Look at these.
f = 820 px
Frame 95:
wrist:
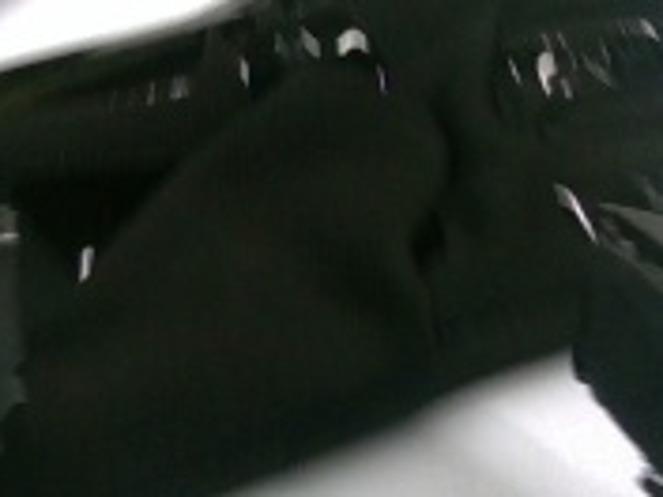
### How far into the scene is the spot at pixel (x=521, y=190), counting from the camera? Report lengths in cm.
15

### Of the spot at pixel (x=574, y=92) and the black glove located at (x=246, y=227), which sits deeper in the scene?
spot at pixel (x=574, y=92)

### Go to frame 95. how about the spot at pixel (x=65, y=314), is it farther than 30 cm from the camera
no

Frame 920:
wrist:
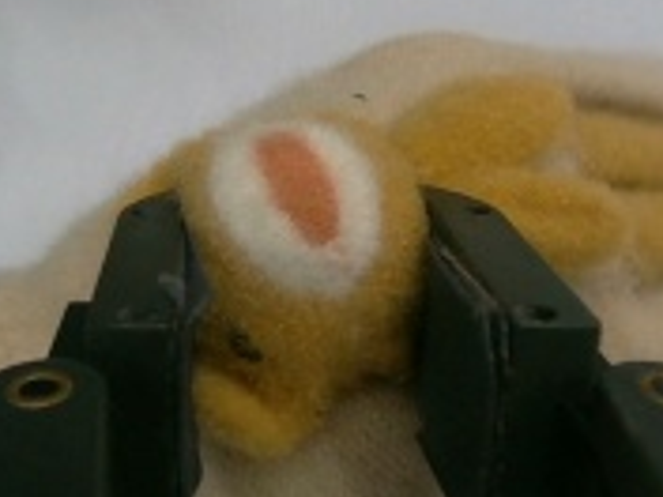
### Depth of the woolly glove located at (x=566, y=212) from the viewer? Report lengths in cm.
12

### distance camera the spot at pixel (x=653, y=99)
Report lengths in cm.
19

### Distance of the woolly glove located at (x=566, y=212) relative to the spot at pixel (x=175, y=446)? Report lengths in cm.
7

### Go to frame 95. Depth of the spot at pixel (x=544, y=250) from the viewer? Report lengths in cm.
14

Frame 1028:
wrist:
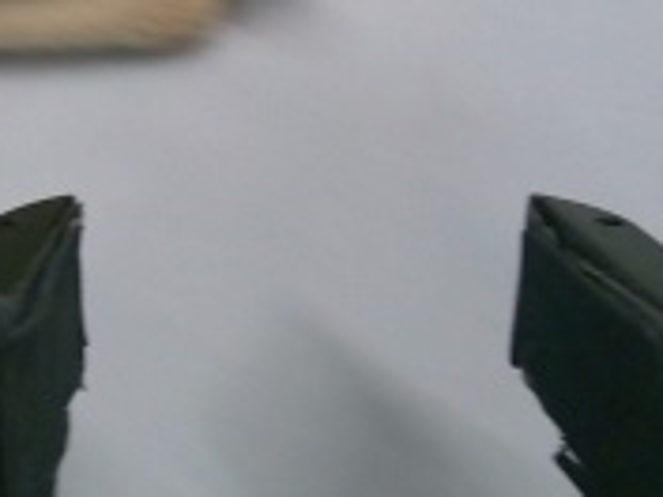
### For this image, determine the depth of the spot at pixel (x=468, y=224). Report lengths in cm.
16

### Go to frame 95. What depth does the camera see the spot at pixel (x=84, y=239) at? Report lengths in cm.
14

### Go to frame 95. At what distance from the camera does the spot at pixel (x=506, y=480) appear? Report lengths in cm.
14

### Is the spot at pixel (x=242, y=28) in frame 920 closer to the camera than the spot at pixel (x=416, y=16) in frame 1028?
no

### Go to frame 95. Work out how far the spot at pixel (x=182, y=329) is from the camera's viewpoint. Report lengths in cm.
13

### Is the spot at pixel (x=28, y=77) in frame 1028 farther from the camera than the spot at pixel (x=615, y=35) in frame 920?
no

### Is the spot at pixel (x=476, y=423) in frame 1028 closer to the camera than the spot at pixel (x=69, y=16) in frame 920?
yes

